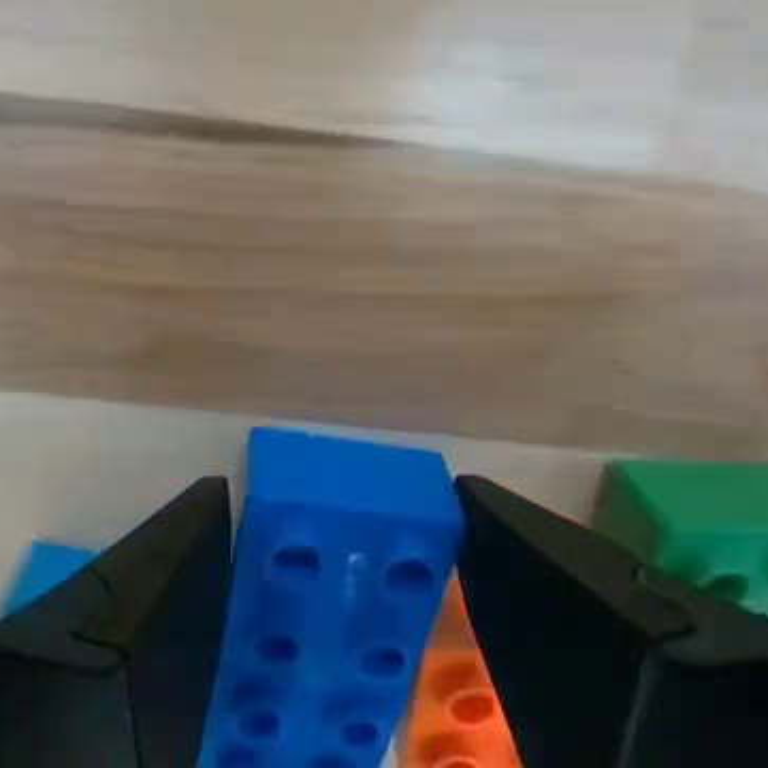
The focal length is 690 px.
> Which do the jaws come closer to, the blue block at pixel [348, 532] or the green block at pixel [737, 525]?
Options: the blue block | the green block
the blue block
